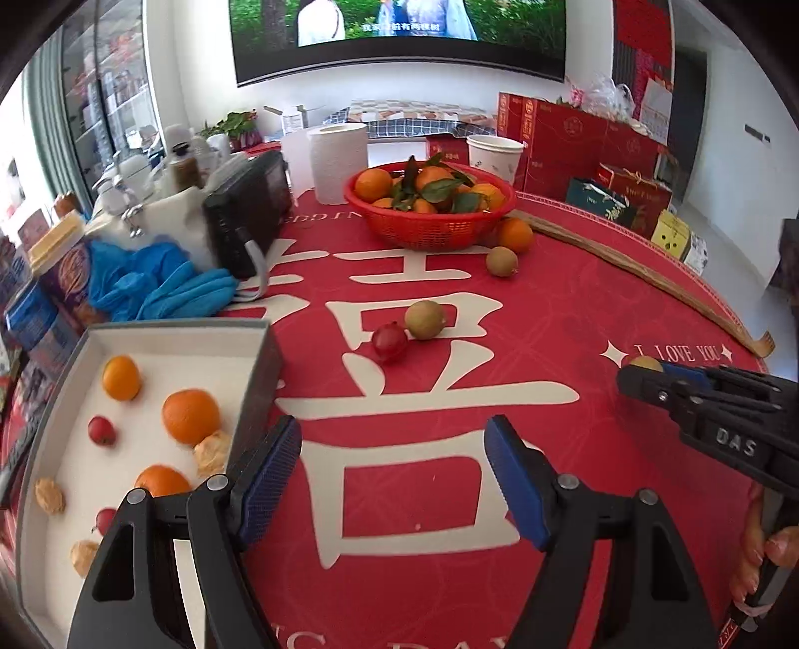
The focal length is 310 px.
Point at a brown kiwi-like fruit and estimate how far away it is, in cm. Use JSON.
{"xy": [425, 321], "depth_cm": 18.9}
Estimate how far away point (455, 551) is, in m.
0.117
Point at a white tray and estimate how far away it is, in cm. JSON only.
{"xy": [231, 359], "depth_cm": 19.5}
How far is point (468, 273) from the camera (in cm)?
25.3
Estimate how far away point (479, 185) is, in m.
0.247
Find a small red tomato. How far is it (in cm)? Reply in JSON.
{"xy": [389, 341], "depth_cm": 18.2}
